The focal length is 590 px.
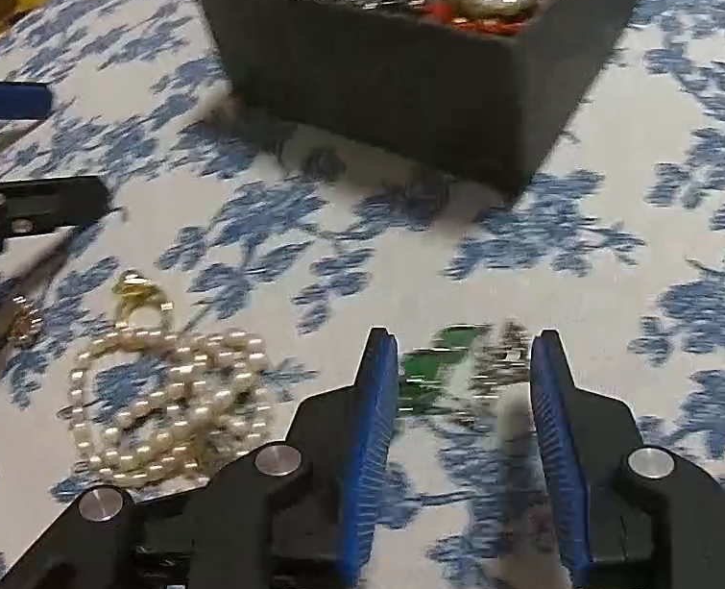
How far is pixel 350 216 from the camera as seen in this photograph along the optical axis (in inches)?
7.18

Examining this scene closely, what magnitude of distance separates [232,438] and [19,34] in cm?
36.4

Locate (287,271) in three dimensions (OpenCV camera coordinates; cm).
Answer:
(-2.2, -0.7, 17.6)

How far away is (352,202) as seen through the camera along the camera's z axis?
18.6cm

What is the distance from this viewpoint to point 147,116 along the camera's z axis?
9.43 inches

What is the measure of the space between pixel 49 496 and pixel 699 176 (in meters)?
0.221

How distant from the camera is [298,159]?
0.202 m

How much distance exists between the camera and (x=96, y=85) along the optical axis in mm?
267

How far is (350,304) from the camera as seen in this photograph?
0.165 m

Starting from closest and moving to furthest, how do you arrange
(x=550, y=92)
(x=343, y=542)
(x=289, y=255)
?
(x=343, y=542) → (x=550, y=92) → (x=289, y=255)

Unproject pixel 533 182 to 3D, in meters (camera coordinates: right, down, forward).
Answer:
(0.052, -0.034, 0.174)

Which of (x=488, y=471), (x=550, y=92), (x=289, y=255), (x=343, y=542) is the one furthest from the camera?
(x=289, y=255)

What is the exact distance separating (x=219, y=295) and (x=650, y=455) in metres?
0.133

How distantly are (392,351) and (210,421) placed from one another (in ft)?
0.197

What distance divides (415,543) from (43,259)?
0.550ft

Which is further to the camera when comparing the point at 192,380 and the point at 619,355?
the point at 192,380

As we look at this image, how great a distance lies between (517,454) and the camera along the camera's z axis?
13.2cm

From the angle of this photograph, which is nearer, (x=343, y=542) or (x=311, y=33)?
(x=343, y=542)

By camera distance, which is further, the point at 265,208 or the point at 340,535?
the point at 265,208

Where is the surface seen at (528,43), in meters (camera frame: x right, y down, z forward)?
(0.039, -0.060, 0.129)

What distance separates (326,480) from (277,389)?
76 millimetres

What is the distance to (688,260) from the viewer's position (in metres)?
0.147

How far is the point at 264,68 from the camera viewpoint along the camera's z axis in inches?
7.76
